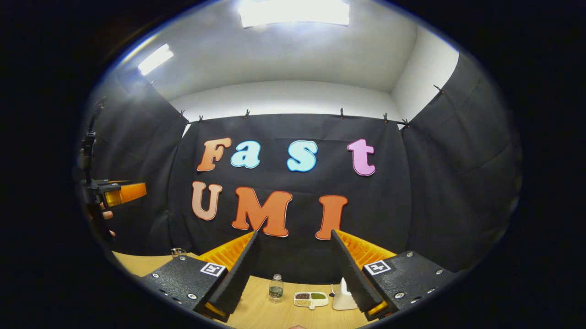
### Can you tell how far pixel (x=217, y=211) is from the camera?
A: 836 millimeters B: 1660 millimeters C: 3297 millimeters D: 6549 millimeters
A

### Find the depth of pixel (x=311, y=164).
A: 92 millimeters B: 943 millimeters C: 200 millimeters D: 434 millimeters
B

### In this photo, does pixel (x=281, y=101) lie less than 1000 millimeters from the point the shot was taken from?
A: No B: Yes
A

